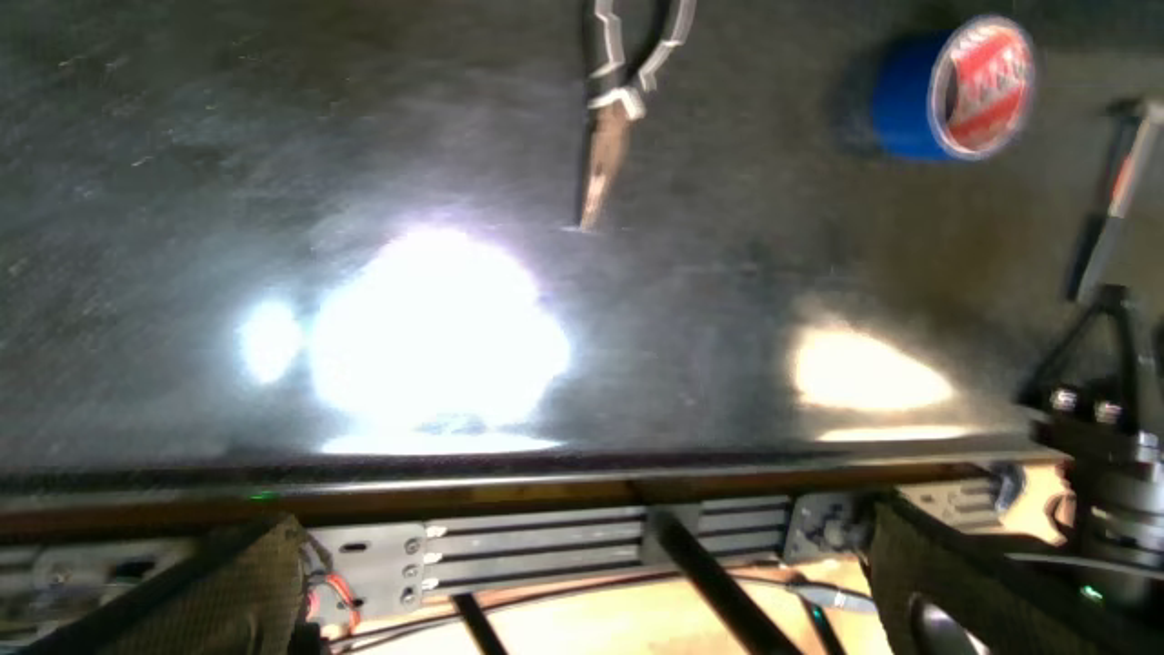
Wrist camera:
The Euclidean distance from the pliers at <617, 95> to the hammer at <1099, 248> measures 512 mm.
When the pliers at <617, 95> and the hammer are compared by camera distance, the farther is the hammer.
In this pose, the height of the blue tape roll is 54 mm.
